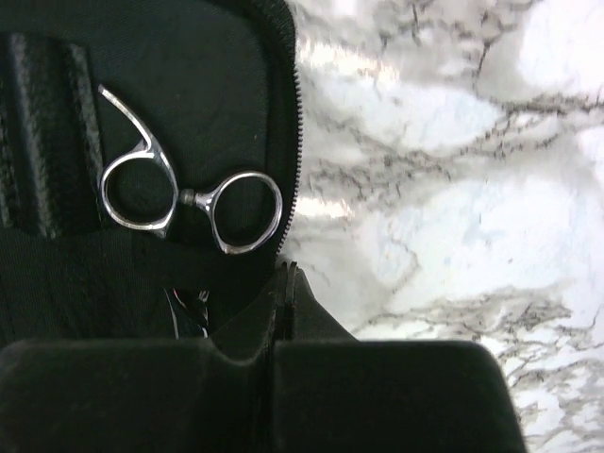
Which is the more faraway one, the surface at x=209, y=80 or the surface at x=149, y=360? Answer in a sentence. The surface at x=209, y=80 is more distant.
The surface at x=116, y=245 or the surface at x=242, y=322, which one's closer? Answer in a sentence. The surface at x=242, y=322 is closer to the camera.
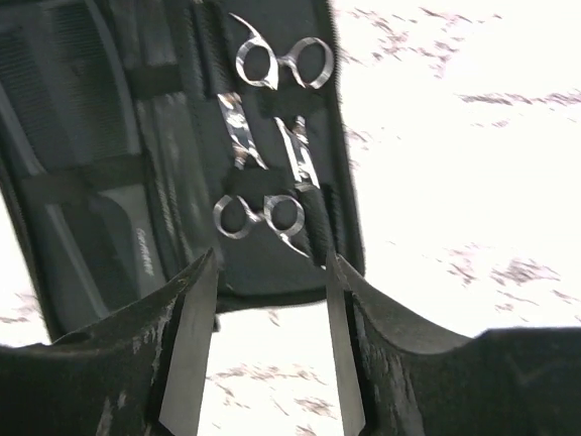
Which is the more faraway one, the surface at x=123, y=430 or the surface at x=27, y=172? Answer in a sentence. The surface at x=27, y=172 is more distant.
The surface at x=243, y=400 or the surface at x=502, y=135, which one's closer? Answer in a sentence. The surface at x=502, y=135 is closer to the camera.
